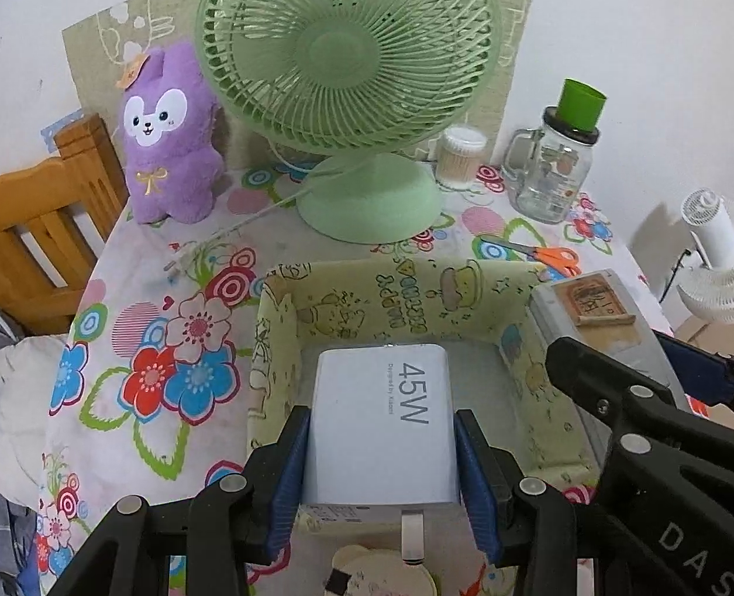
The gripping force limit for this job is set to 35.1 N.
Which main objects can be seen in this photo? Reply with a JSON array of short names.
["desk fan", "purple plush toy", "white charger", "fabric box", "scissors", "glass jar mug", "container of cotton swabs", "floral tablecloth", "wooden chair", "robot gripper"]

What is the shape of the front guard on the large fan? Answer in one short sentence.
The fan's front guard is round.

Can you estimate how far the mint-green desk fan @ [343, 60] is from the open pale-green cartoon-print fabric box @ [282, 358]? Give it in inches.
approx. 7.7 inches

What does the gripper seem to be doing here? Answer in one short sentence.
It seems to be moving a white charger into or out of an open fabric box.

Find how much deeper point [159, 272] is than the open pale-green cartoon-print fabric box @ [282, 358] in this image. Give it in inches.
approx. 5.4 inches

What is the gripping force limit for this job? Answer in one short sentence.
The gripping force limit is 35.1 N.

